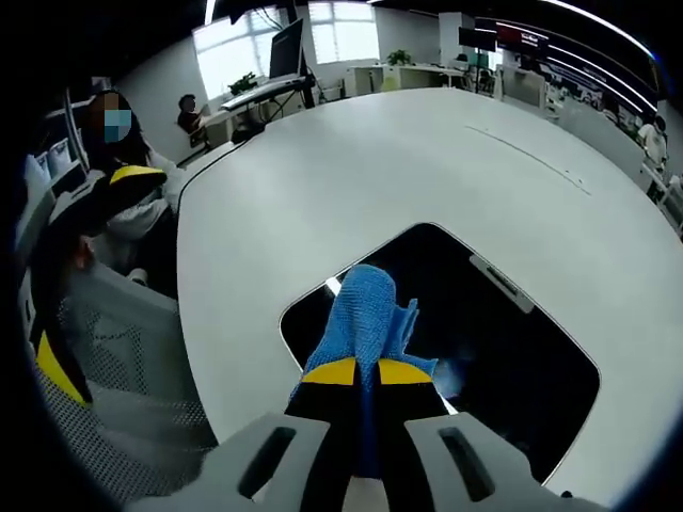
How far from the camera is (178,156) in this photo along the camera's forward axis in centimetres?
266.1

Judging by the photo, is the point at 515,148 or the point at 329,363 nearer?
the point at 329,363

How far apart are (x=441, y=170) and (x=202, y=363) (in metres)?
0.327

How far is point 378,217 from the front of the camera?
209mm

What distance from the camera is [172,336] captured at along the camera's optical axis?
154 mm

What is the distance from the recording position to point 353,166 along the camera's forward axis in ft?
0.914

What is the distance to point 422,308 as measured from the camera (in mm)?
141

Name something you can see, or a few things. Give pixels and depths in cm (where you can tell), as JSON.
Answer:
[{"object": "mirror", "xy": [512, 352]}, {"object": "white tabletop", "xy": [320, 171], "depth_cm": 28.1}]

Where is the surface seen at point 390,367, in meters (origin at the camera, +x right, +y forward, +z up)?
(0.016, 0.092, -0.048)

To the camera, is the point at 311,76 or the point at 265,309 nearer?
the point at 265,309

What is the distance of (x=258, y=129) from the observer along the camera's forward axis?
0.469 m

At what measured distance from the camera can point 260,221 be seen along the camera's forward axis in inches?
9.05

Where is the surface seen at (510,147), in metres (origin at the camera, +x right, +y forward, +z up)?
(0.297, 0.310, 0.213)

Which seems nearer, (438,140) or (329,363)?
(329,363)

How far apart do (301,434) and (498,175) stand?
0.332 metres

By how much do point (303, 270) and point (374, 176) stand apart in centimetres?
14.8

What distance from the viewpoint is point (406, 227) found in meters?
0.196

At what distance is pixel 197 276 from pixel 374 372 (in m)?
0.200
